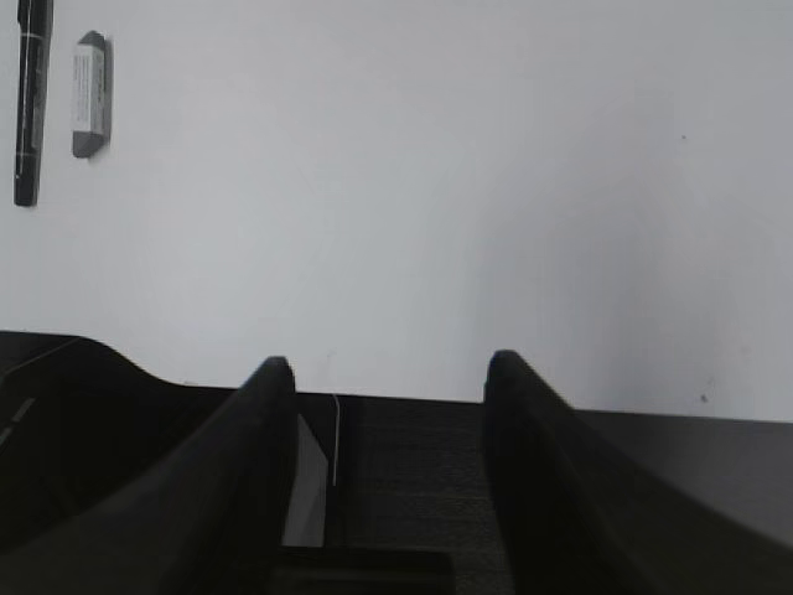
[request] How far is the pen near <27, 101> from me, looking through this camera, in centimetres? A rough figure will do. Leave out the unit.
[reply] 32
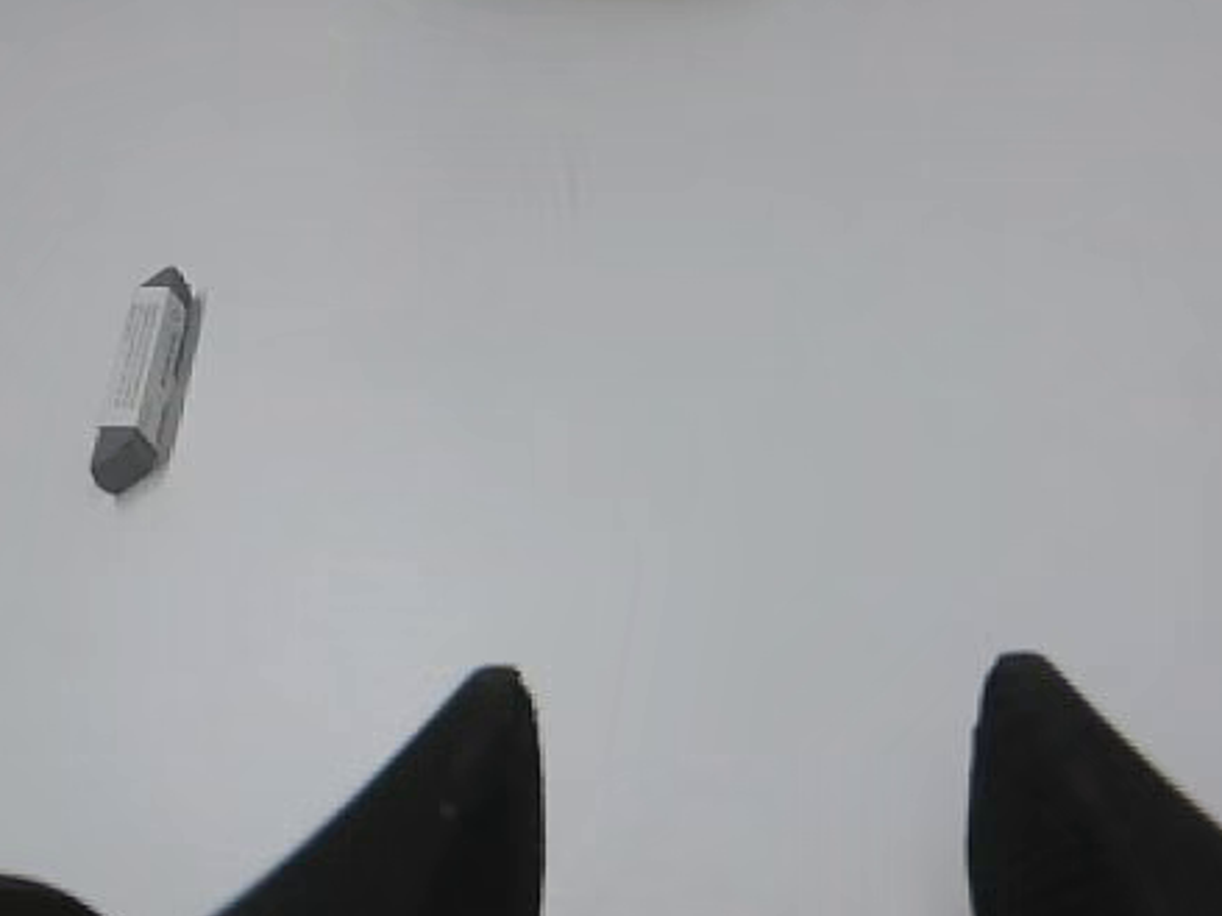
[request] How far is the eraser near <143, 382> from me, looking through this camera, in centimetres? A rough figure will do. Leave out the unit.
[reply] 36
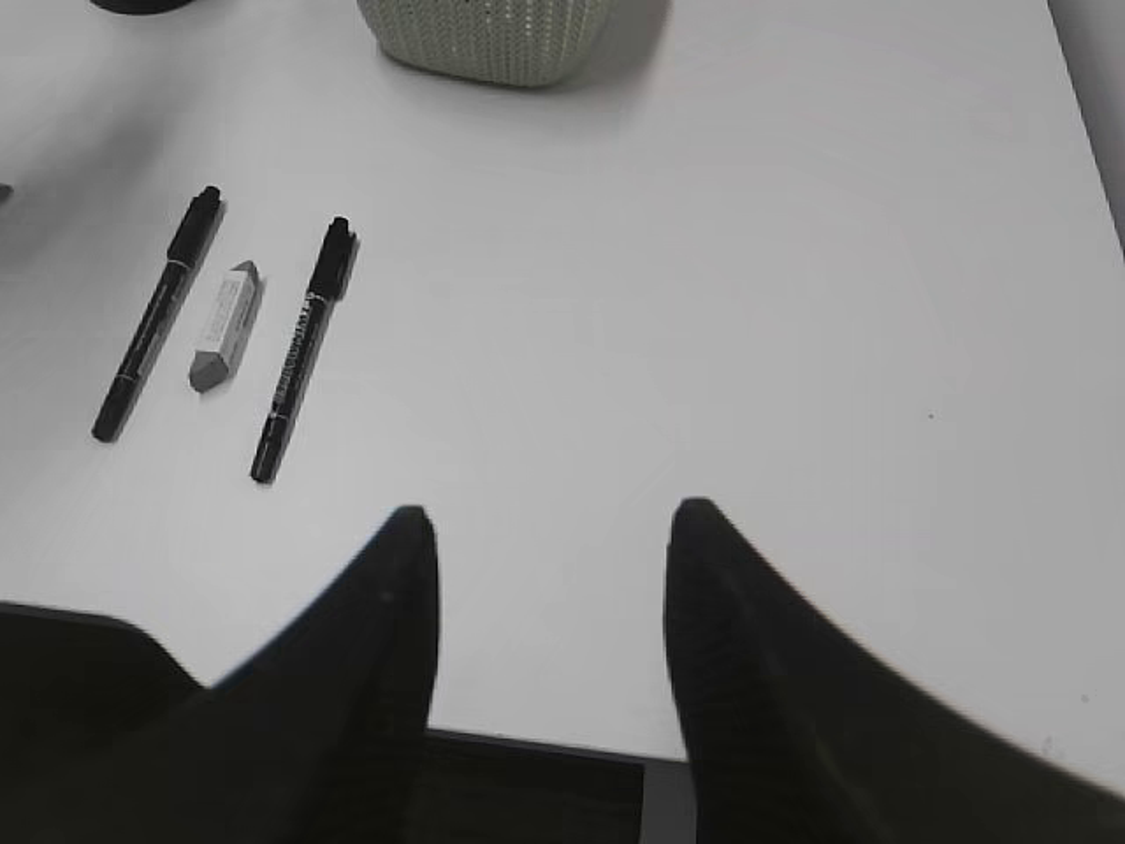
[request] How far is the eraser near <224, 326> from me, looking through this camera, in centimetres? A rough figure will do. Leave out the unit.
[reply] 37
